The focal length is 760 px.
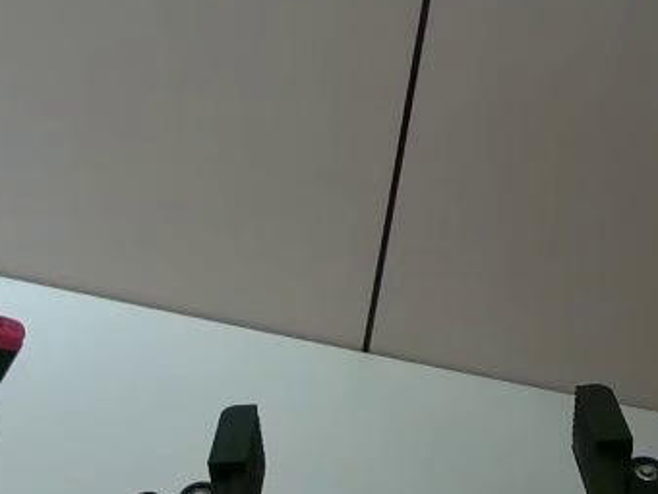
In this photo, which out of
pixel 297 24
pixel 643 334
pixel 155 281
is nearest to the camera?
pixel 297 24

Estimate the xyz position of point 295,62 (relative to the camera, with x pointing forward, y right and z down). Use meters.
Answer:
(0.433, -0.019, -0.105)

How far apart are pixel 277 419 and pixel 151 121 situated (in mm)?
195

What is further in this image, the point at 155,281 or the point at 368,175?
the point at 155,281

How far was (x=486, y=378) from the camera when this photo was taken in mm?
510

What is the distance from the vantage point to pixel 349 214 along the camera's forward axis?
47.7cm

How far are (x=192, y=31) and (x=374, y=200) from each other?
0.477ft

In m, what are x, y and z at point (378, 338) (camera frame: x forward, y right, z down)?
(0.520, 0.034, 0.061)

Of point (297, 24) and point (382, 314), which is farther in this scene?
point (382, 314)

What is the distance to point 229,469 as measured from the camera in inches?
6.38

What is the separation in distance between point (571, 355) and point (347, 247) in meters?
0.165

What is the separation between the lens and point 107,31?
17.65 inches

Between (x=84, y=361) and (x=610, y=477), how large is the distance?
1.286ft

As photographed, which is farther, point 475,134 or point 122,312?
point 122,312

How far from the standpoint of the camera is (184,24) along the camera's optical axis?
436mm

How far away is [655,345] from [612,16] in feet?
0.716

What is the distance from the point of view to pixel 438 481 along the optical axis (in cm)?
43.9

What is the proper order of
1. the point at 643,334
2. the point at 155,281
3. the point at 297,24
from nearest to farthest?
the point at 297,24
the point at 643,334
the point at 155,281

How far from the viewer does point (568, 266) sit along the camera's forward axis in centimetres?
46.3

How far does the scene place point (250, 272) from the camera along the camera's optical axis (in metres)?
0.514

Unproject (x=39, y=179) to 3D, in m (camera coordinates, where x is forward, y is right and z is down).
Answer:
(0.512, -0.187, -0.045)

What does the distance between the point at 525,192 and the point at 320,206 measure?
4.98 inches

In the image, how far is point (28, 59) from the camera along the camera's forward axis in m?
0.469
